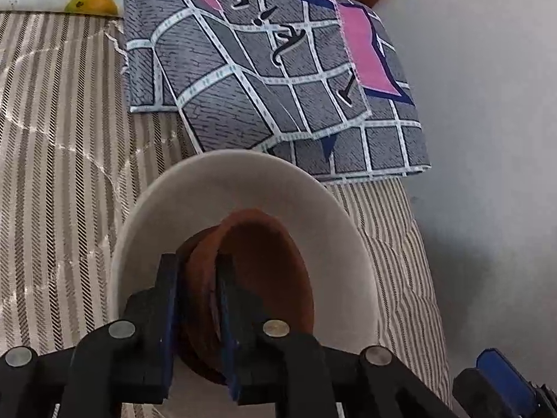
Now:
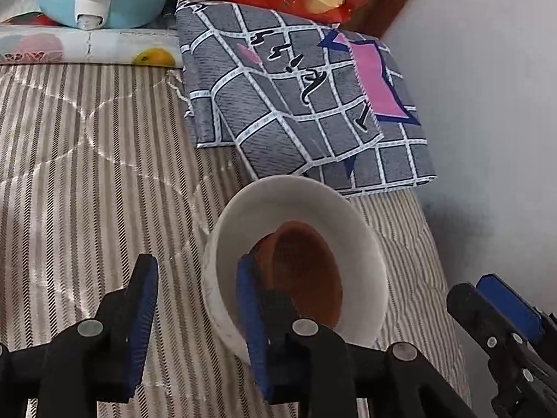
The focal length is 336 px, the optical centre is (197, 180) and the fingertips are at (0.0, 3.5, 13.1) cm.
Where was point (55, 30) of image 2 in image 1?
out of view
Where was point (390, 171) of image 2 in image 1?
[378, 156]
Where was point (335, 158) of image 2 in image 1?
[311, 134]
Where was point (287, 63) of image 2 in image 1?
[256, 15]
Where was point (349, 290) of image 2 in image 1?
[321, 296]
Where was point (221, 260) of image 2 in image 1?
[136, 260]
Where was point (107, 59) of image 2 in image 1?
[36, 6]
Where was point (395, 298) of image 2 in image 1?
[377, 308]
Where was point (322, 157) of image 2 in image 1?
[295, 131]
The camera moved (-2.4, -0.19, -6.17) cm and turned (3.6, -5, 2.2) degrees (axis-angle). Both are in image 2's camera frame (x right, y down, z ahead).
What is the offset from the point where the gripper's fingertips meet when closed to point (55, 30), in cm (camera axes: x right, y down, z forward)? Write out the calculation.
Same point in image 1: out of view, so can't triangulate
Depth by eye: about 25.8 cm
Right of the camera: about -12.5 cm
Down from the camera: about -13.3 cm
Offset = (right, down, depth) - fingertips = (-12.5, -13.3, 25.8) - (0.0, 3.5, 13.1) = (-12.5, -16.8, 12.7) cm
Between the fingers? no
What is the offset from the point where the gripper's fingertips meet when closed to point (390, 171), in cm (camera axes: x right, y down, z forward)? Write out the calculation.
Same point in image 1: (378, 156)
Lens distortion: too large to triangulate
Depth by eye: about 30.2 cm
Right of the camera: about 19.8 cm
Down from the camera: about -0.9 cm
Offset = (right, down, depth) - fingertips = (19.8, -0.9, 30.2) - (0.0, 3.5, 13.1) = (19.8, -4.4, 17.1) cm
Between the fingers? no
